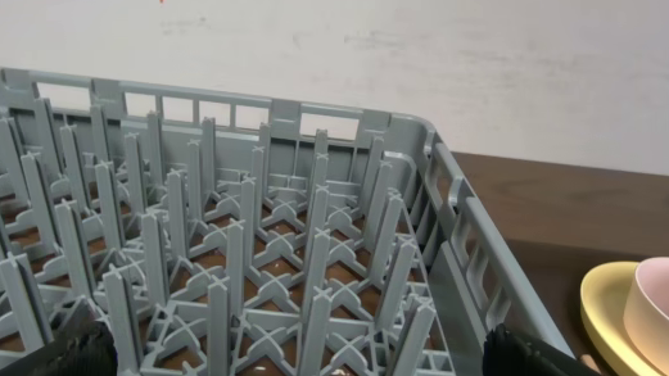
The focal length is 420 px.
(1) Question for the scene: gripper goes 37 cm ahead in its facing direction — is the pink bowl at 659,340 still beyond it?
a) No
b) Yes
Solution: a) No
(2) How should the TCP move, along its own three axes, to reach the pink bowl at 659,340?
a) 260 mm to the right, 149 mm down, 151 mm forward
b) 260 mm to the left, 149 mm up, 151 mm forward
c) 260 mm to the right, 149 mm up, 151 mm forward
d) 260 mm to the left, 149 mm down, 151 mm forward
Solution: a) 260 mm to the right, 149 mm down, 151 mm forward
